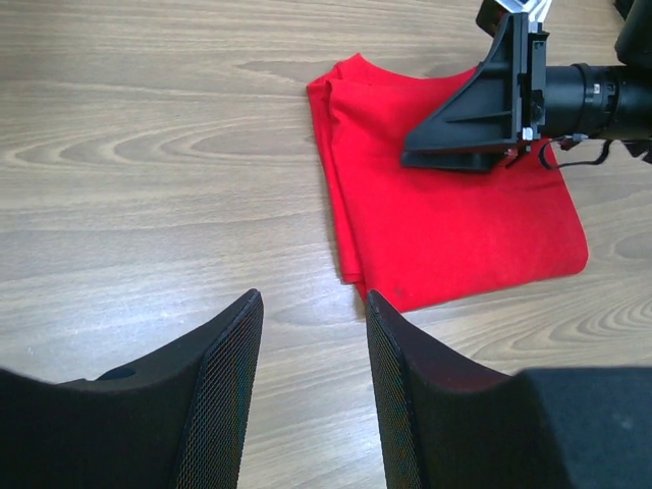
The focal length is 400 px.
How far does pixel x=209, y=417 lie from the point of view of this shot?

8.6 cm

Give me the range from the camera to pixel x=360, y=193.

33.9 cm

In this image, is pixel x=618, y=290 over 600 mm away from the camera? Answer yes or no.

no

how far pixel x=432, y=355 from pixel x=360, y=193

26.3 cm

